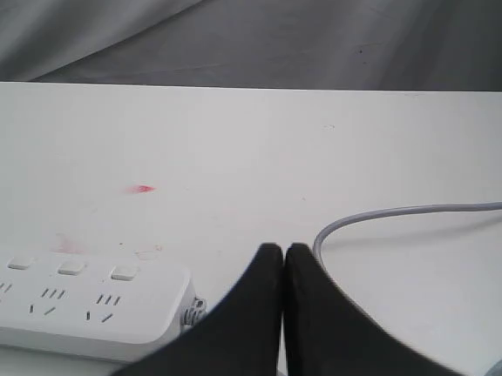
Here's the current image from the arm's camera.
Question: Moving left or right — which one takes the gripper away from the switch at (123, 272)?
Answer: Right.

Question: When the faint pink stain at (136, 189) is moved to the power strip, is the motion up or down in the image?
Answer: Down.

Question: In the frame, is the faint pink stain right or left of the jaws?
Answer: Left.

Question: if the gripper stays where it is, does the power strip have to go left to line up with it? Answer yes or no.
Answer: No.

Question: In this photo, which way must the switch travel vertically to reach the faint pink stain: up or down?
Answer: Up.

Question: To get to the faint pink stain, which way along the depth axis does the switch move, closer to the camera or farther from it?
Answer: Farther.

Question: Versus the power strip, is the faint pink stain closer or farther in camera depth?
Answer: Farther.

